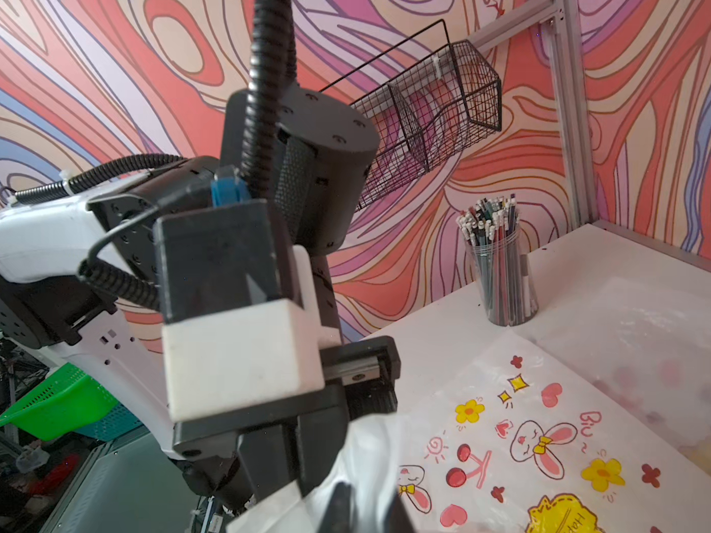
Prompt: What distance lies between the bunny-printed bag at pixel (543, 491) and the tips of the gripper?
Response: About 35.1 centimetres

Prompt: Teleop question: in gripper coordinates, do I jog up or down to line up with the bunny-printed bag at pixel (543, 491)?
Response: Down

